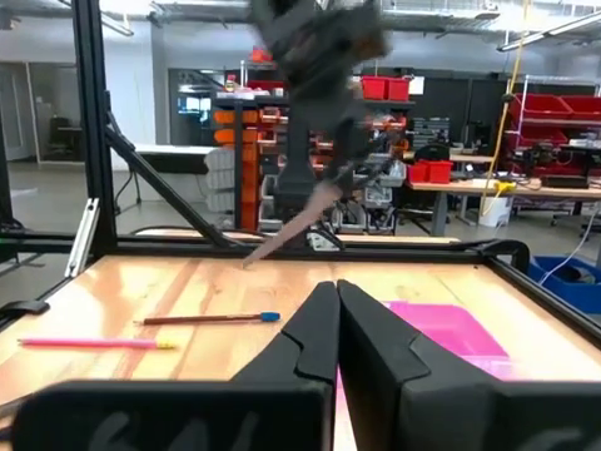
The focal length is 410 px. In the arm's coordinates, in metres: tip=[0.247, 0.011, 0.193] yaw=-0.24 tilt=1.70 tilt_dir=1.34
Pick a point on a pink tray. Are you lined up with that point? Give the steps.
Pink tray: pixel (445, 323)
Where the gripper would land, going straight down: below the image
Error right in the image ≈ 0.176 m
Error up in the image ≈ 0.350 m
Image right, in the arm's axes = (cos(yaw), sin(yaw)) = (cos(-0.24), sin(-0.24)) = (0.971, -0.238)
Image up, in the arm's axes = (-sin(yaw), cos(yaw)) = (0.238, 0.971)
Move = error right × image right + error up × image up = 0.176 × (0.971, -0.238) + 0.350 × (0.238, 0.971) = (0.254, 0.298) m
New position = tip + move = (0.247, 0.011) + (0.254, 0.298) = (0.501, 0.309) m
Distance to move = √(0.254² + 0.298²) = 0.392 m
Lined up (within 0.02 m)? 0.392 ≥ 0.02, so no
